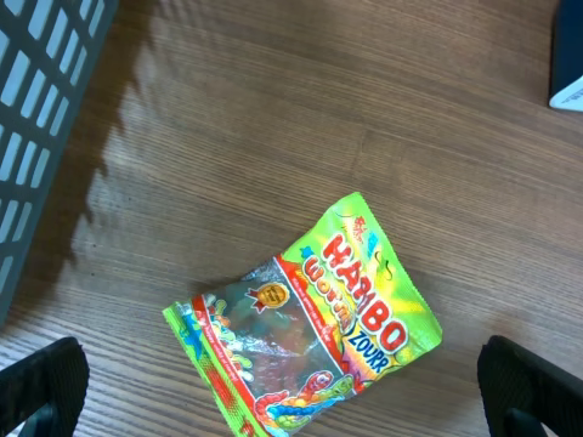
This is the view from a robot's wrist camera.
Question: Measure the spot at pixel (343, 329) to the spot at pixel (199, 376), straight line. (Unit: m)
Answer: My estimate is 0.12 m.

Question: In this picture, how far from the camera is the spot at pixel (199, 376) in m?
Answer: Maybe 0.31 m.

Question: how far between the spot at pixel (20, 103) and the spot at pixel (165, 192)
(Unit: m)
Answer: approx 0.12 m

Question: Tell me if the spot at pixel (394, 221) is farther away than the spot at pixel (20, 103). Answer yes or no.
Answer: Yes

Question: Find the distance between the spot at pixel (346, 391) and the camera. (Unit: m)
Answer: Roughly 0.29 m.

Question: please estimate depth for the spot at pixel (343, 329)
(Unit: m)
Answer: It's about 0.28 m away.

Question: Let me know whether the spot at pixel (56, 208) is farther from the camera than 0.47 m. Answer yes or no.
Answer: No

